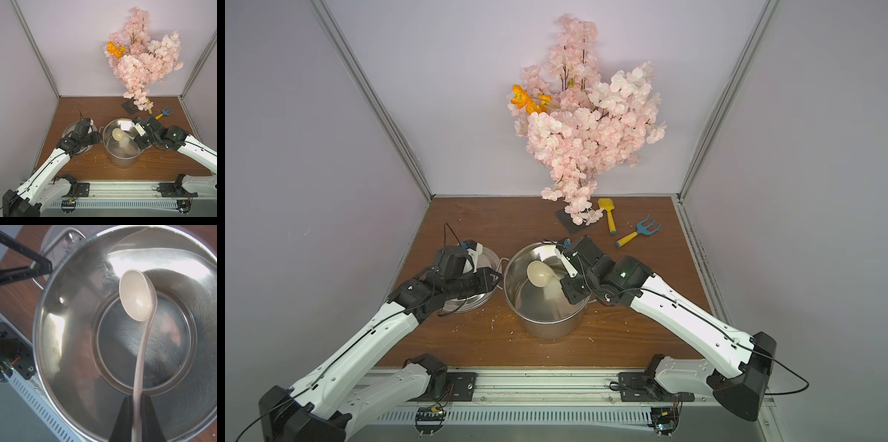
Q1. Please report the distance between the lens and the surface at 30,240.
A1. 0.501 meters

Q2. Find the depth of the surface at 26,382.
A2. 0.425 meters

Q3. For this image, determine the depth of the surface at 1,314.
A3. 0.504 meters

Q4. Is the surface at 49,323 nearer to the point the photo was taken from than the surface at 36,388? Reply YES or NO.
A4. YES

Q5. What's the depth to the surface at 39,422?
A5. 0.391 meters

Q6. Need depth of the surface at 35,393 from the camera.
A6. 0.408 meters

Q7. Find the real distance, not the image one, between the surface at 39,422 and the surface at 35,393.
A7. 0.075 meters

